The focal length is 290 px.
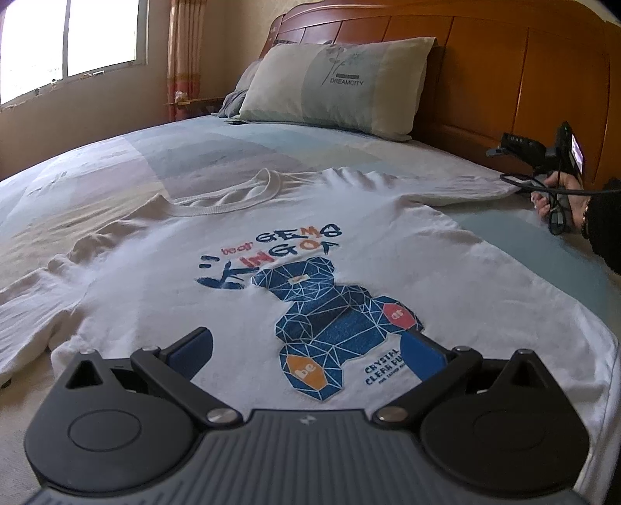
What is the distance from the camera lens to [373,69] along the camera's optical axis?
664 mm

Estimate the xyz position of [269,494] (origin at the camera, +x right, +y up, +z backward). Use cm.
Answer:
(-0.7, -4.0, -3.8)

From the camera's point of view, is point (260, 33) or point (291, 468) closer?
point (291, 468)

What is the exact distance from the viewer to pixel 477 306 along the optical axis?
0.678 ft

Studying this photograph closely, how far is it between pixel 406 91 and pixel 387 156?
0.27 meters

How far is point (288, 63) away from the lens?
82.0 cm

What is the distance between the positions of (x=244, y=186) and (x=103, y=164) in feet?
1.52

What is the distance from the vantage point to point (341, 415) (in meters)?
0.06

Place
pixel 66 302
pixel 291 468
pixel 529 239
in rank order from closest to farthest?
1. pixel 291 468
2. pixel 66 302
3. pixel 529 239

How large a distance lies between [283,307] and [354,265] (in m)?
0.08

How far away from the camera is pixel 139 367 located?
7.7cm

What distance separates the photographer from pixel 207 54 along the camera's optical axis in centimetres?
182.1

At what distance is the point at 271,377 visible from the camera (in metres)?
0.15

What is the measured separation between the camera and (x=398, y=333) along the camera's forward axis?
18.4 cm

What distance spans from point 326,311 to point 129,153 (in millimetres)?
722

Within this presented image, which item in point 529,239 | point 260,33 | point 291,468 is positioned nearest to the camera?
point 291,468

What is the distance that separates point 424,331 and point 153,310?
19.6cm

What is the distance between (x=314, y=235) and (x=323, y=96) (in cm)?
66.3

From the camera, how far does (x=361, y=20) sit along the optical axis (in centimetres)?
85.1

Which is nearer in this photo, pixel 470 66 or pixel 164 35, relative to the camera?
pixel 470 66

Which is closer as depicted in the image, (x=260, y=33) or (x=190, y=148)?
(x=190, y=148)

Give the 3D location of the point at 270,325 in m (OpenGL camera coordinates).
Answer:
(-0.024, -0.043, -0.188)

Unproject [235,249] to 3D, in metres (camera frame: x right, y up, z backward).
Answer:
(-0.066, 0.010, -0.260)
